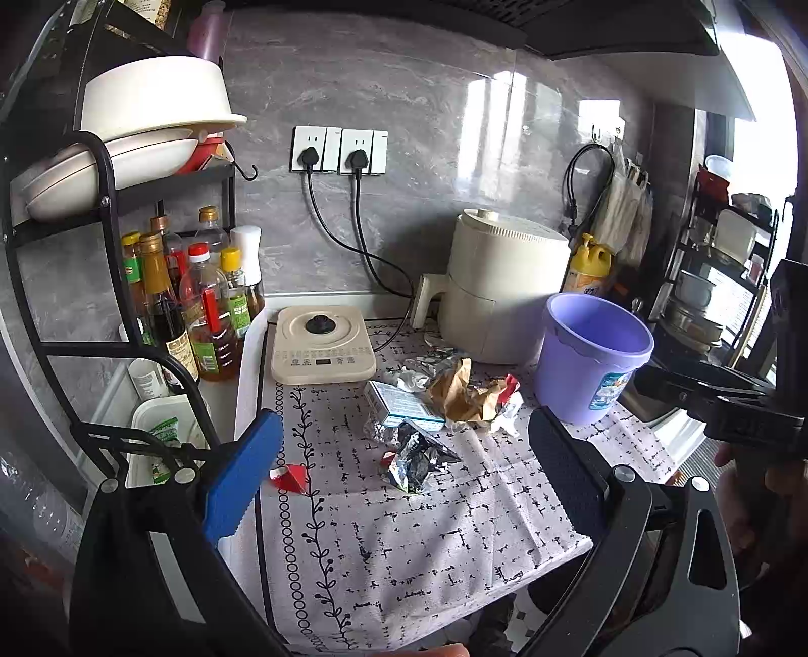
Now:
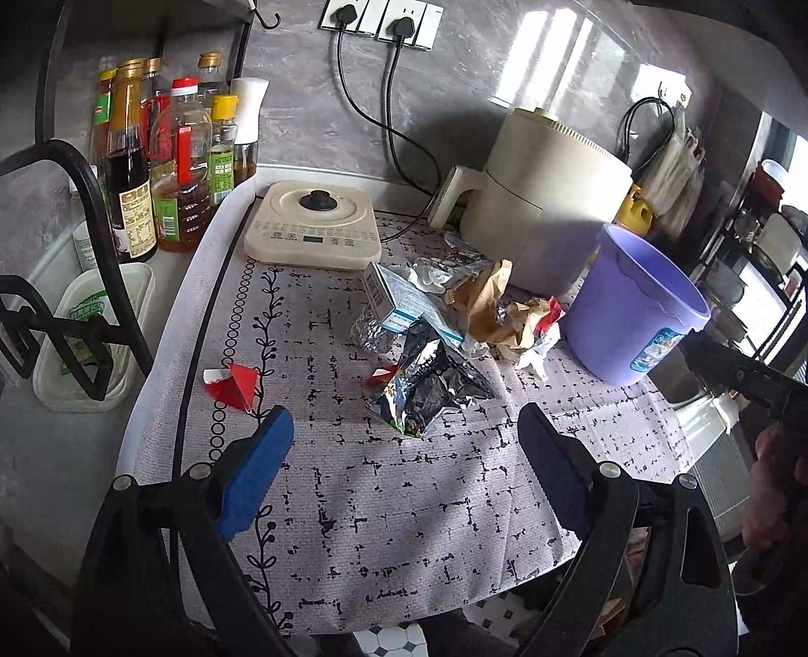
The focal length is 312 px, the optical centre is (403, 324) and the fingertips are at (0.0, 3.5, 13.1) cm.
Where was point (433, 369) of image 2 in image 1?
[418, 449]
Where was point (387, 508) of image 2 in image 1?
[404, 541]
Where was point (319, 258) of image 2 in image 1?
[330, 377]
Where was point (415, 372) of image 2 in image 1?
[408, 453]
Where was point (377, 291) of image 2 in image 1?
[376, 402]
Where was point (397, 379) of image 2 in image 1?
[397, 460]
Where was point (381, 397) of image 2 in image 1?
[388, 472]
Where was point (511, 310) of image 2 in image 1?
[474, 395]
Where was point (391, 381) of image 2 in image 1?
[393, 461]
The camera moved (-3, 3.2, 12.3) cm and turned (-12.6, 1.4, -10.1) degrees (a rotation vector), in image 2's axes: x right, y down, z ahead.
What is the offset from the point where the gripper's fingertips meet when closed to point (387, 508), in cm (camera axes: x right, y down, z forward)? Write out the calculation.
In image 1: (404, 541)
Lens distortion: too large to triangulate
Estimated depth ≈ 19.2 cm
Right of the camera ≈ -1.1 cm
Down from the camera ≈ 13.0 cm
From the fingertips = (right, down, depth) − fingertips = (-1.1, 13.0, 19.2) − (0.0, 3.5, 13.1) = (-1.1, 9.5, 6.1) cm
Would the fingertips close on that exact spot? no
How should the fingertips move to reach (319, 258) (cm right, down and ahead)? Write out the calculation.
In image 1: (330, 377)
Lens distortion: too large to triangulate
Estimated depth ≈ 33.6 cm
Right of the camera ≈ -9.4 cm
Down from the camera ≈ -7.4 cm
From the fingertips = (right, down, depth) − fingertips = (-9.4, -7.4, 33.6) − (0.0, 3.5, 13.1) = (-9.4, -10.9, 20.5) cm
Would the fingertips close on that exact spot? no
